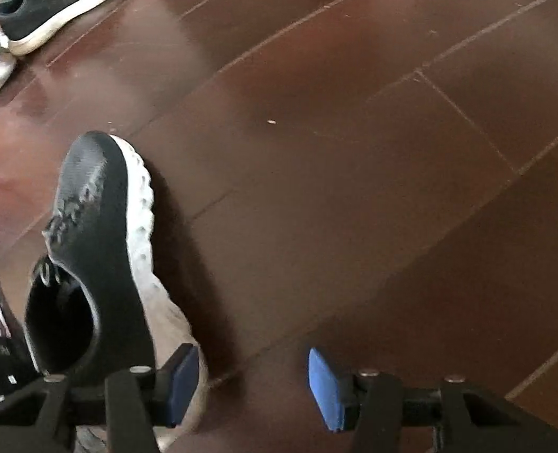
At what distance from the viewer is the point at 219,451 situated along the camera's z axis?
253 millimetres

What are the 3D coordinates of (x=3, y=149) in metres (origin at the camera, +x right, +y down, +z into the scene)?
(-0.364, -0.114, 0.432)

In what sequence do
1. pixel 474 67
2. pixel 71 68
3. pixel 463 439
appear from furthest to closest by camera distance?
1. pixel 71 68
2. pixel 474 67
3. pixel 463 439

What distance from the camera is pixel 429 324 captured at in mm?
246

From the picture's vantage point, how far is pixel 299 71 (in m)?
0.333

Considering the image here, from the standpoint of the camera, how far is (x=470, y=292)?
24.6 cm

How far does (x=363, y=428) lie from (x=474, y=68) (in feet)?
1.057

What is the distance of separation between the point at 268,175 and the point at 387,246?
0.107 m

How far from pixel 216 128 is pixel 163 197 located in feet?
0.247

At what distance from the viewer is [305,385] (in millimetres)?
255

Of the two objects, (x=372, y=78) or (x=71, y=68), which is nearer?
(x=372, y=78)

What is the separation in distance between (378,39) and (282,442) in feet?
1.113

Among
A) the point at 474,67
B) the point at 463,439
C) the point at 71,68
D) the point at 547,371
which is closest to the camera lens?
the point at 463,439

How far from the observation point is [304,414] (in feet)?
0.816

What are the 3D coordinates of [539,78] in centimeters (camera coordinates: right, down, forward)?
(22.8, -13.4, 27.3)

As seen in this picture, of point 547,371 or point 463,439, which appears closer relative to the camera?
point 463,439

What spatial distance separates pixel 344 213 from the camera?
28.5cm

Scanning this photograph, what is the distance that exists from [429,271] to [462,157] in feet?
0.300

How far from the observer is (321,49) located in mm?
334

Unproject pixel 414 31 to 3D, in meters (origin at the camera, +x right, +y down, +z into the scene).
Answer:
(0.126, -0.180, 0.317)

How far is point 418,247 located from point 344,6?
0.247m

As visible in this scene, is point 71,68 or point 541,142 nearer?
point 541,142

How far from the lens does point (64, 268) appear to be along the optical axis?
0.218 m
